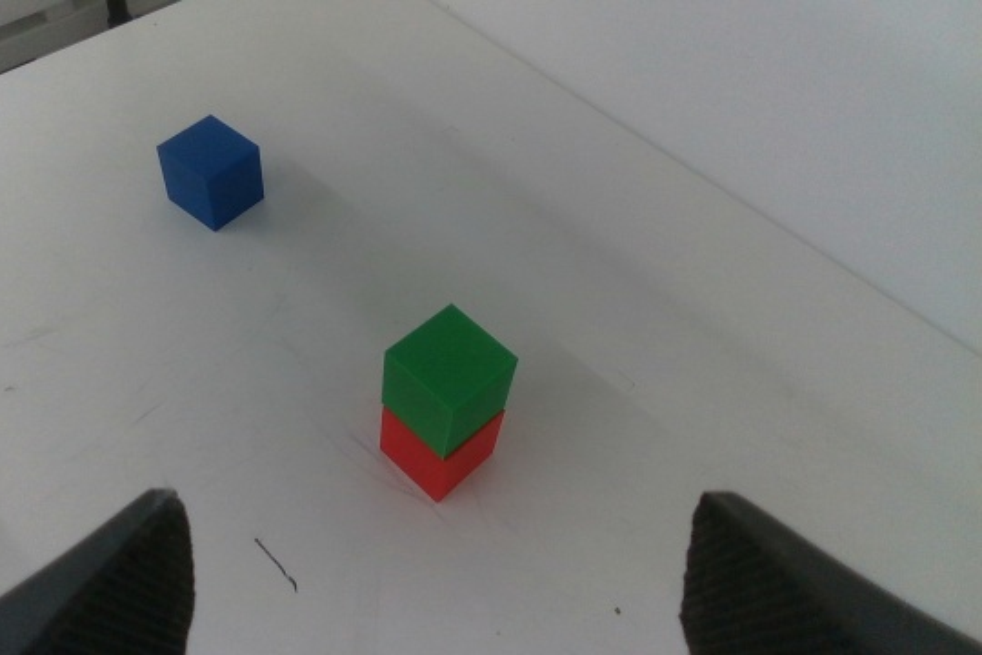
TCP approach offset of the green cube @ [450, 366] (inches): 11
